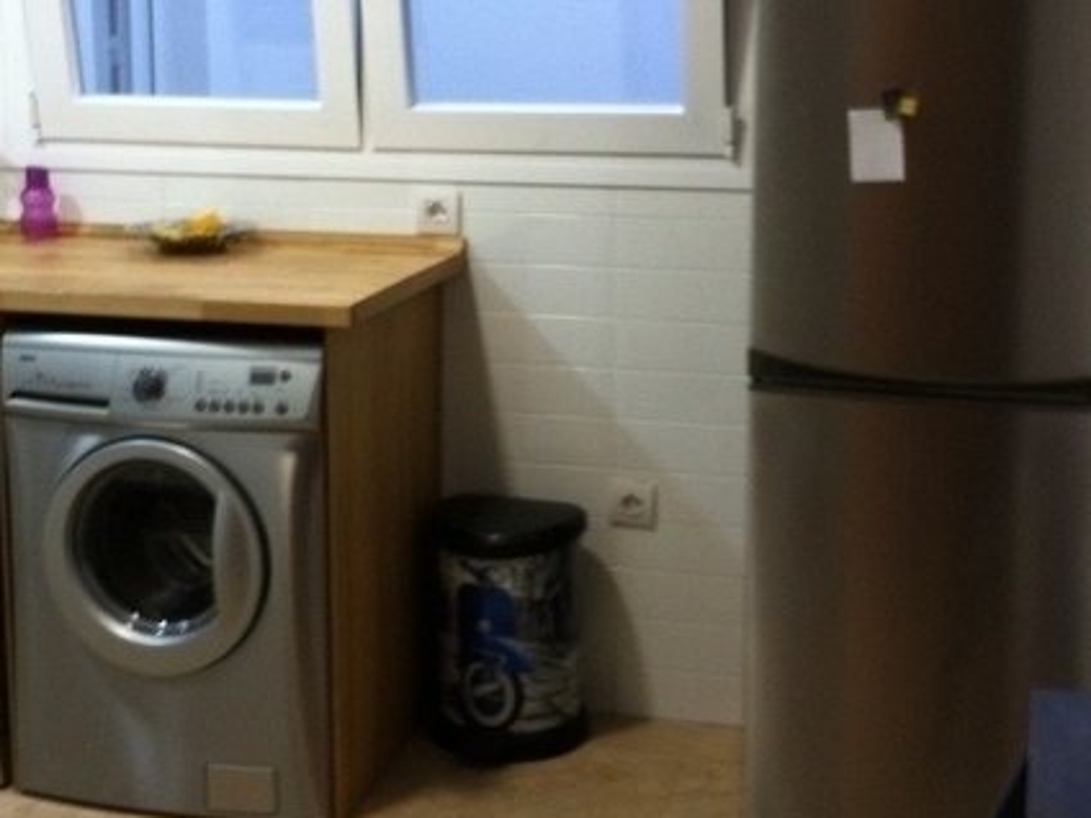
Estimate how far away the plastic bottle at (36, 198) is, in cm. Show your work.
Edge pixels: (38, 165), (37, 241)
Actual size ~ 14.8 cm
Size in pixels = sqrt((38 - 37)**2 + (241 - 165)**2) = 76 px
Focal length ~ 2000 px
Depth = focal length * actual size / size in pixels = 2000 * 14.8 / 76 = 389.5 cm
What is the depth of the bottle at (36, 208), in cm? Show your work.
Edge pixels: (39, 165), (39, 241)
Actual size ~ 14.8 cm
Size in pixels = 241 - 165 = 76 px
Depth = focal length * actual size / size in pixels = 2000 * 14.8 / 76 = 389.5 cm
